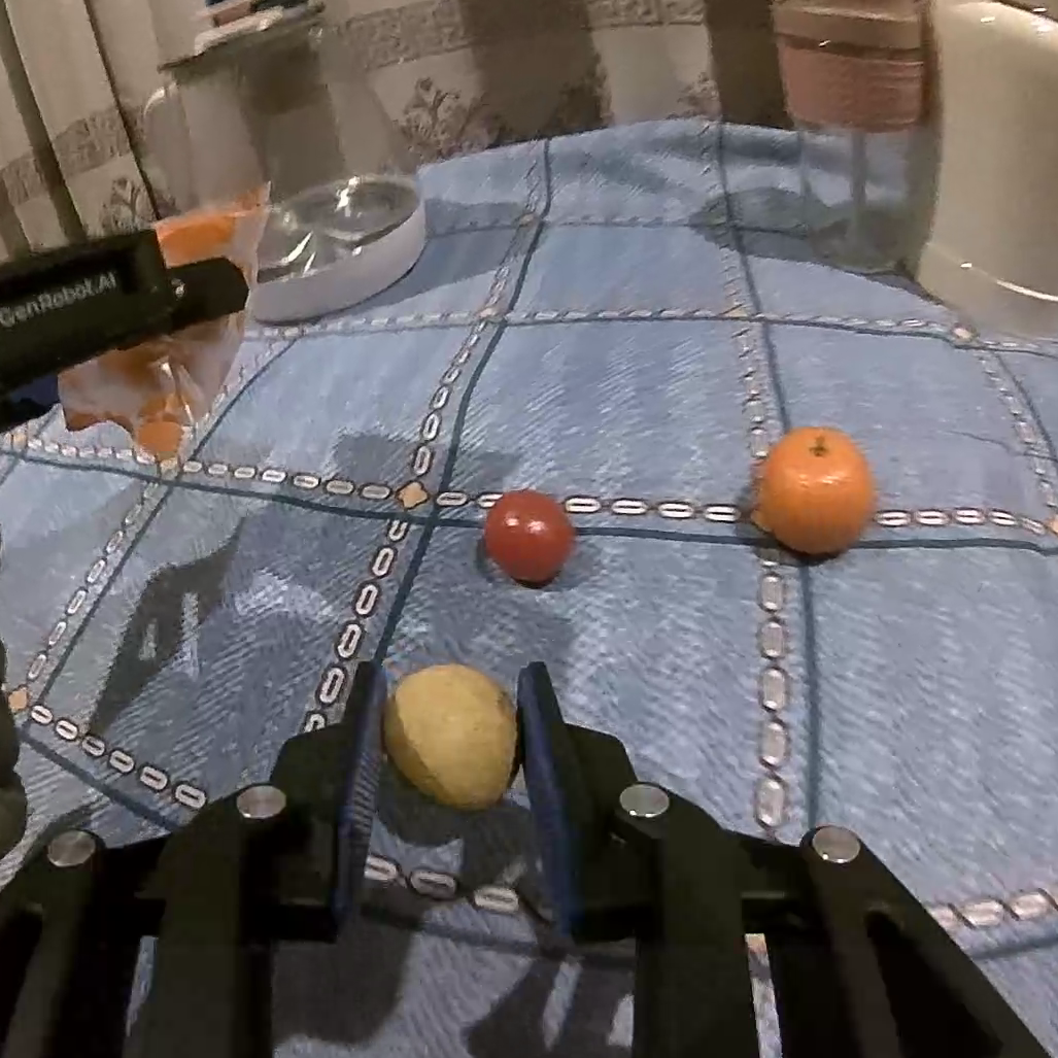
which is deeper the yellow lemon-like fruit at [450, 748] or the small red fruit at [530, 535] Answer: The small red fruit
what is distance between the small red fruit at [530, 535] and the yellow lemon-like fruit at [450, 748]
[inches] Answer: 4in
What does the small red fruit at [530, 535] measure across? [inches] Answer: 1in
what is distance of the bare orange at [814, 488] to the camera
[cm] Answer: 16cm
